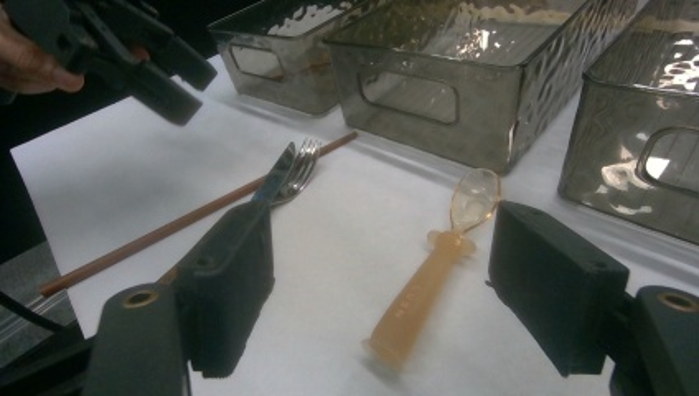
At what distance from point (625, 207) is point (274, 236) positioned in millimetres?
203

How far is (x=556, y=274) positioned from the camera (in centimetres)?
7.4

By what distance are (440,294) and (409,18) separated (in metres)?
0.29

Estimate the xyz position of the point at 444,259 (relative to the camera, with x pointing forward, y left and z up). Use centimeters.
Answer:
(19.0, -5.1, -3.2)

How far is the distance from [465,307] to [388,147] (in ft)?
0.48

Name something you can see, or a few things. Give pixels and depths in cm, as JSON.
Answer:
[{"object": "translucent orange spoon", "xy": [437, 264], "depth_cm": 18.7}]

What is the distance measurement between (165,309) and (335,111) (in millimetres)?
300

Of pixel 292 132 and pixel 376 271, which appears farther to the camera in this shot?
pixel 292 132

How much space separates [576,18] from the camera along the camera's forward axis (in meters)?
0.22

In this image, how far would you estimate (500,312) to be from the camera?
0.17 meters

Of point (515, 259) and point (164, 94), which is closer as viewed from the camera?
point (515, 259)

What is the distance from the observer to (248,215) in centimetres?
8.8

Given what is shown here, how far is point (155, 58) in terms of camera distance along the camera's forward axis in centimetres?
27.7

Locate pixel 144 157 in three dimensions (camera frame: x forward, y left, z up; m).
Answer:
(0.353, 0.202, 0.041)

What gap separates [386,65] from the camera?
0.790 ft

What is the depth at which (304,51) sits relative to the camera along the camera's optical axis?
0.30 metres

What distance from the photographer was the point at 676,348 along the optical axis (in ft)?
0.17
